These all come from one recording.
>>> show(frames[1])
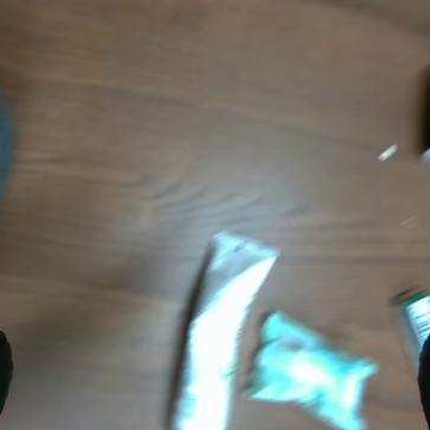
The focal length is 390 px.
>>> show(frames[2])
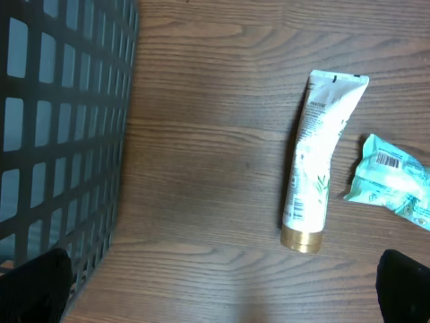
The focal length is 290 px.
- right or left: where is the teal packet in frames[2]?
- Right.
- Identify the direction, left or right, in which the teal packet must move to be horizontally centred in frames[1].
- Left.
